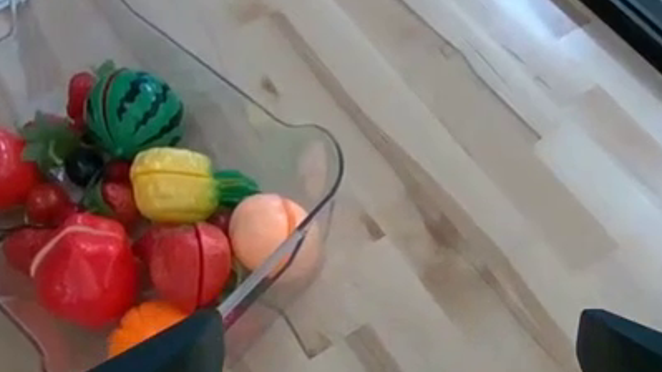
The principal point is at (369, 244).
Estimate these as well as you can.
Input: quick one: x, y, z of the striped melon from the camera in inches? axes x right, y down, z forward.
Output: -5.7, -3.2, 13.2
